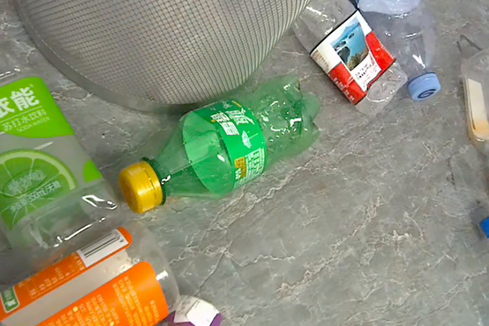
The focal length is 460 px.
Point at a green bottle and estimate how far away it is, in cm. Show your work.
Position in the image: (256, 127)
Opposite edges: (200, 108), (241, 184)
Apparent size = √((241 - 200)² + (184 - 108)²) = 86 px
Real size ≈ 5.8 cm
Depth = focal length · real size / apparent size = 460 · 5.8 / 86 = 31.0 cm
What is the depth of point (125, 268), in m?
0.25
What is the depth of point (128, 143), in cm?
34.6
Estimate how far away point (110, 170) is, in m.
0.33
